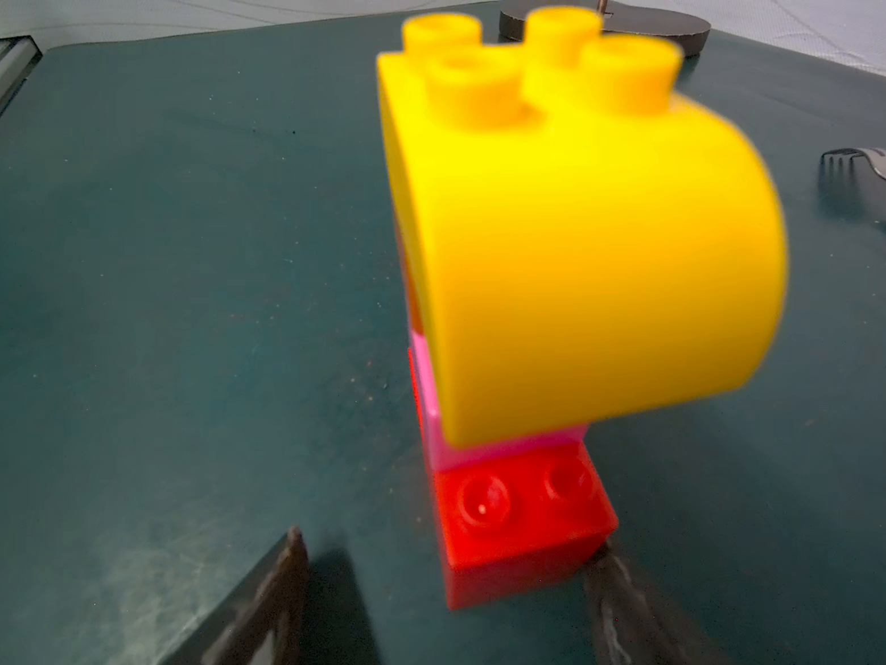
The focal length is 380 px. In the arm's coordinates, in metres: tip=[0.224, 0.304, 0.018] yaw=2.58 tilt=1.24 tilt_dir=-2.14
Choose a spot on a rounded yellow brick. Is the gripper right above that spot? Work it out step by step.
Rounded yellow brick: at (630, 67)
Going straight down, the gripper lands at: (437, 554)
Offset right in the picture ≈ 0.019 m
Offset up in the picture ≈ 0.022 m
Picture right, in the arm's axes = (cos(yaw), sin(yaw)) = (cos(2.58), sin(2.58)) = (-0.846, 0.533)
Picture up, in the arm's axes = (-sin(yaw), cos(yaw)) = (-0.533, -0.846)
Move = offset right · picture right + offset up · picture up = 0.019 · (-0.846, 0.533) + 0.022 · (-0.533, -0.846) = (-0.028, -0.008) m
Target = tip + move = (0.224, 0.304) + (-0.028, -0.008) = (0.196, 0.296) m
Distance to move = √((-0.028)² + (-0.008)²) = 0.029 m
Lined up (within 0.02 m)? 0.029 ≥ 0.02, so no
